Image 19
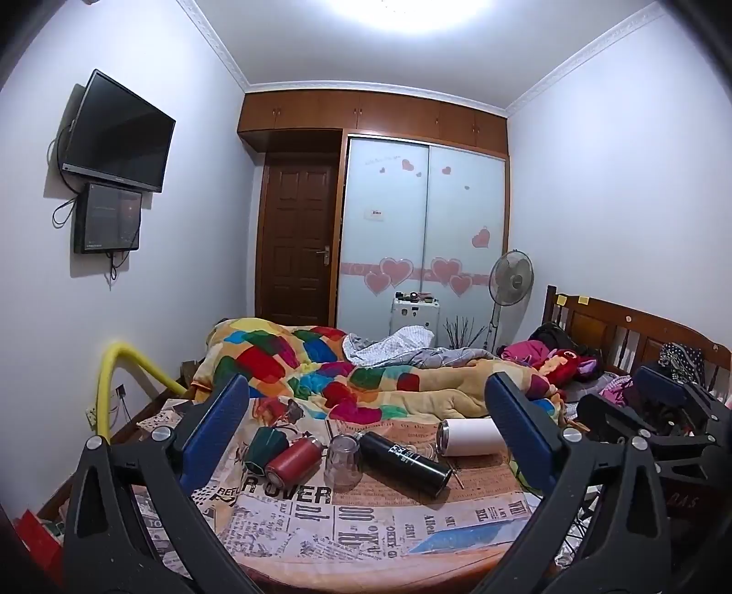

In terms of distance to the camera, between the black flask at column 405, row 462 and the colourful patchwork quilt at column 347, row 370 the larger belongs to the colourful patchwork quilt.
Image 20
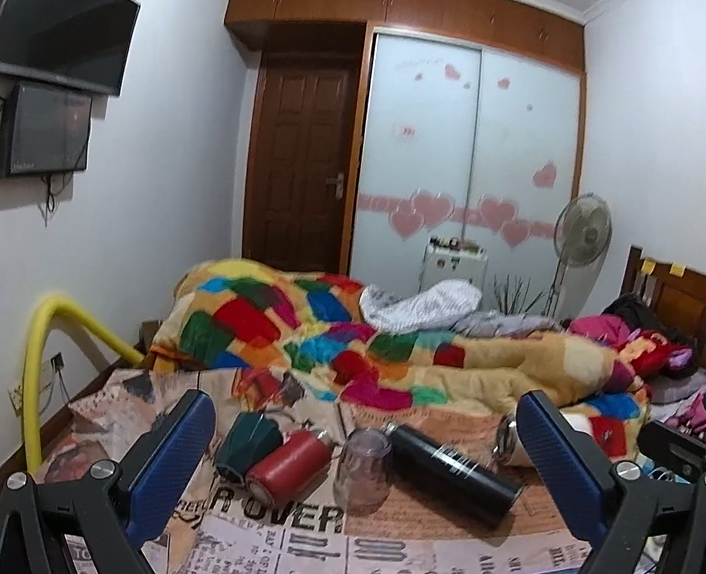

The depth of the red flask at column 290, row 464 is 39 centimetres.
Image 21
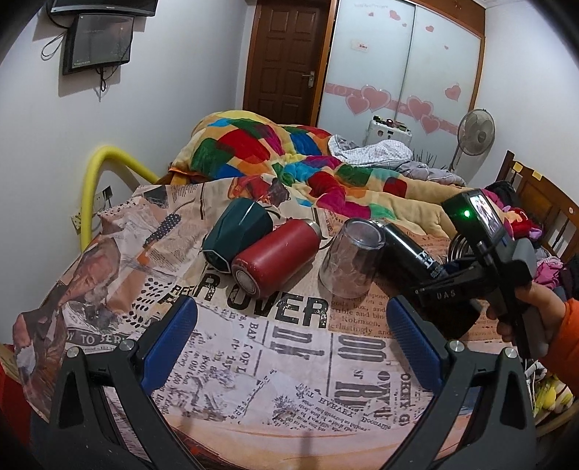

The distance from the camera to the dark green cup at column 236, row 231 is 27 centimetres.
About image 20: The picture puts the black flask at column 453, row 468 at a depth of 39 centimetres.
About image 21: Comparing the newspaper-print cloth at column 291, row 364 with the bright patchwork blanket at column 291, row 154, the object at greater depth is the bright patchwork blanket.
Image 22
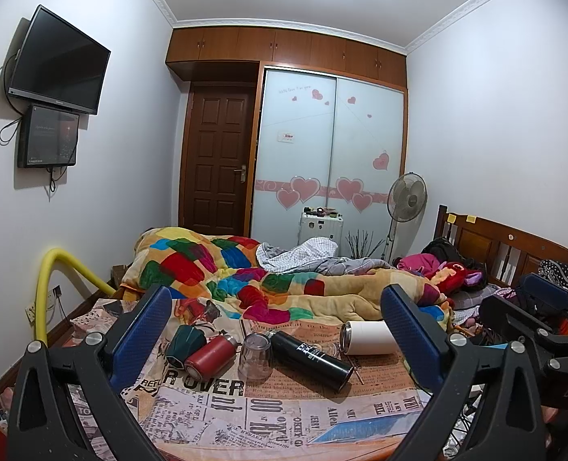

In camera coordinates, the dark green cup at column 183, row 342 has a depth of 46 centimetres.
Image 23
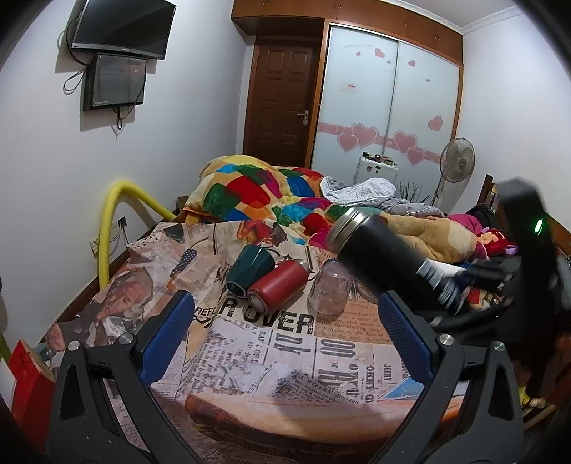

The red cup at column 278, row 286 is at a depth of 36 centimetres.
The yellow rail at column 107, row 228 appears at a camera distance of 90 centimetres.
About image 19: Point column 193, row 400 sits 82 centimetres from the camera.
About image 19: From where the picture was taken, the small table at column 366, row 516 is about 37 centimetres away.
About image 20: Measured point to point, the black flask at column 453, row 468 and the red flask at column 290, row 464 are 20 centimetres apart.
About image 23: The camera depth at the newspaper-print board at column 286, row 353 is 30 centimetres.
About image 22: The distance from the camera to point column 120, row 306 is 74 centimetres.
